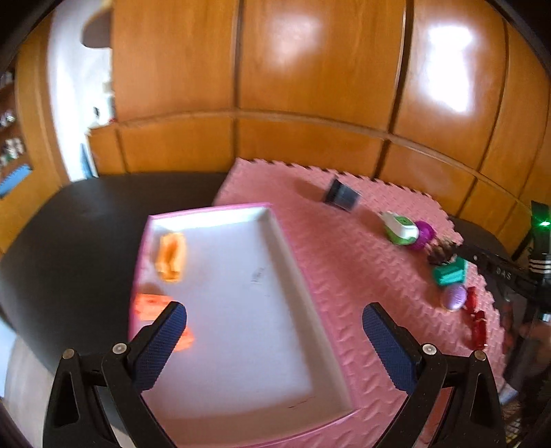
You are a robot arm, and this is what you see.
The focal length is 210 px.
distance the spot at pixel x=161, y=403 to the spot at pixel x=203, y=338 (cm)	9
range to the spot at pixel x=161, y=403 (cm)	14
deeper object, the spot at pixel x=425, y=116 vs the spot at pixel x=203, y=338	spot at pixel x=425, y=116
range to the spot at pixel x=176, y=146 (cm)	50
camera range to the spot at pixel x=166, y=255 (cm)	24
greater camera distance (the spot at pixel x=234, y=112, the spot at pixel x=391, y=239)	spot at pixel x=234, y=112
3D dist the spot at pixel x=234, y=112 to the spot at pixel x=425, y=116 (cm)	49
